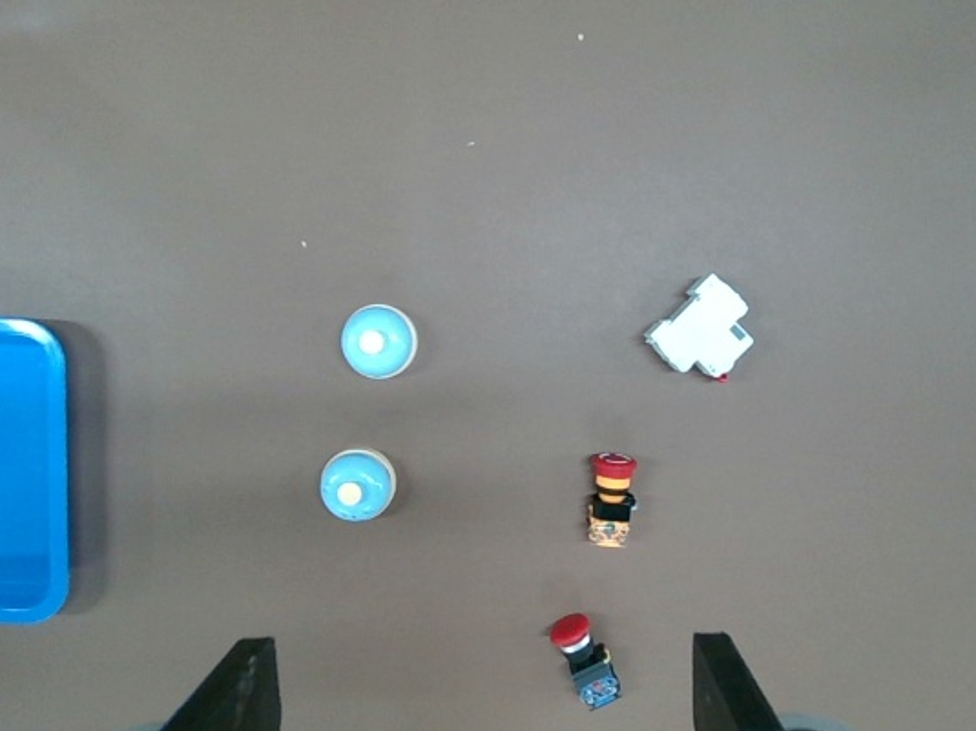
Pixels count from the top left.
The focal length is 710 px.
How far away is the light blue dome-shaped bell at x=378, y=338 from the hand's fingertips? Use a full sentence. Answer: Right now, the light blue dome-shaped bell at x=378, y=338 is 0.435 m from the gripper tips.
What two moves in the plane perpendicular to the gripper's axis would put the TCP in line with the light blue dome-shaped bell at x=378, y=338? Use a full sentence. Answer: The sideways and vertical offset from the gripper's axis to the light blue dome-shaped bell at x=378, y=338 is 0.109 m left and 0.055 m up.
